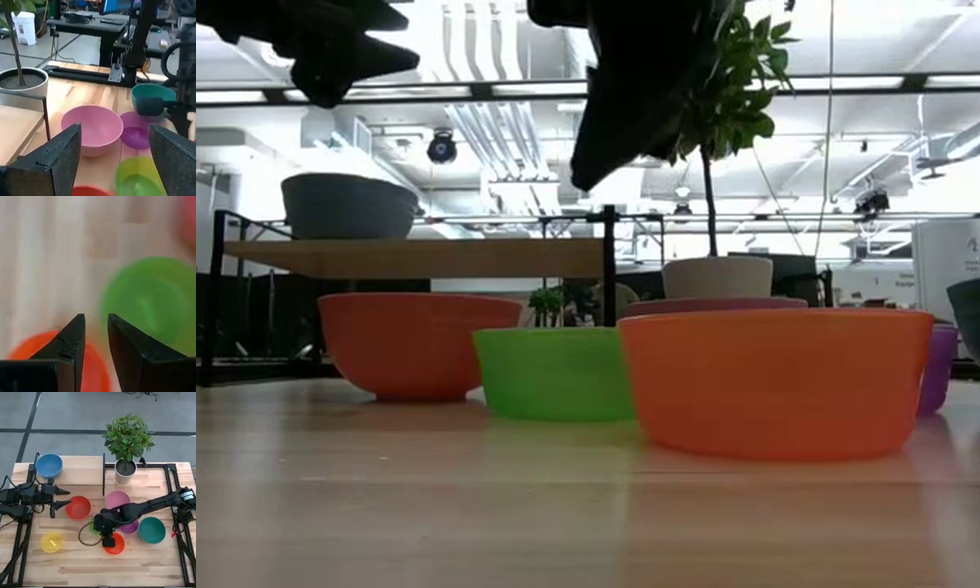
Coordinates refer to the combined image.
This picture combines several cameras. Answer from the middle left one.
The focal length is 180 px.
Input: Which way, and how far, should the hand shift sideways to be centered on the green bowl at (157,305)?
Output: Right 8.2 cm
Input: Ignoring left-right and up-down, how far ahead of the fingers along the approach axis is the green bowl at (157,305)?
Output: 10.4 cm
